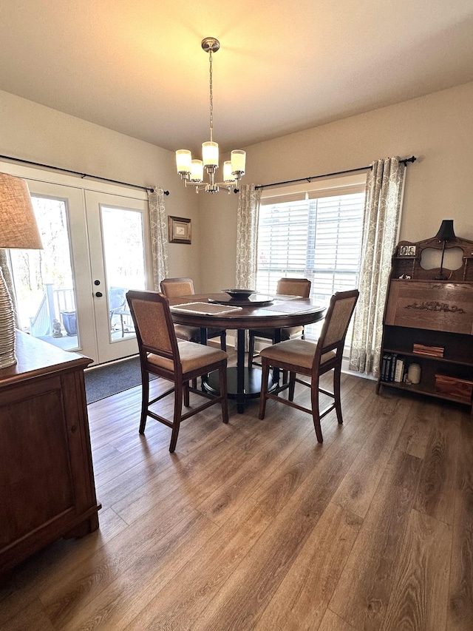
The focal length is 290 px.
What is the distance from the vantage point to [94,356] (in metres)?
3.44

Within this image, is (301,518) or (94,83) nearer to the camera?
(301,518)

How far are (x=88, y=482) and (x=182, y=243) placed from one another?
3522 mm

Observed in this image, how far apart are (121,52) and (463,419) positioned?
3790 millimetres

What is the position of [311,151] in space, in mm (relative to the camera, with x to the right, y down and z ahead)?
(856, -1872, 3336)

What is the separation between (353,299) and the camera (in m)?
2.10

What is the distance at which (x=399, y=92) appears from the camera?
2.61m

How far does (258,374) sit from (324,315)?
1.03 metres

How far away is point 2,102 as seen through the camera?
101 inches

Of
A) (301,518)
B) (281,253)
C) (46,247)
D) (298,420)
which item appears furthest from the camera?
(281,253)

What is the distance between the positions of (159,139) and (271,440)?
143 inches

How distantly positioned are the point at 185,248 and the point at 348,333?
258 cm

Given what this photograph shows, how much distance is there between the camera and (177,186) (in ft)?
13.6

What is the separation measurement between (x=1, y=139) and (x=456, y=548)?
13.7 ft

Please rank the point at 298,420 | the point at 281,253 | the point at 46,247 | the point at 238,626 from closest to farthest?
the point at 238,626 < the point at 298,420 < the point at 46,247 < the point at 281,253

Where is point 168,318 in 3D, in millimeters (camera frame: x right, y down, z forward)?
(-400, 17, 1711)

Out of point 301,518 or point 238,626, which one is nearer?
point 238,626

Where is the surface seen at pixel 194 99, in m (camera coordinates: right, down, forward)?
(-0.39, -2.01, 2.72)

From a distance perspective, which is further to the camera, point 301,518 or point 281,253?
point 281,253

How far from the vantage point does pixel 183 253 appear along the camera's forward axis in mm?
4348

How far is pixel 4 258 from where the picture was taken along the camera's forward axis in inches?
100

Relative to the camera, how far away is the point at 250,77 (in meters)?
2.41

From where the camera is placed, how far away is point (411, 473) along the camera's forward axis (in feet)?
5.65
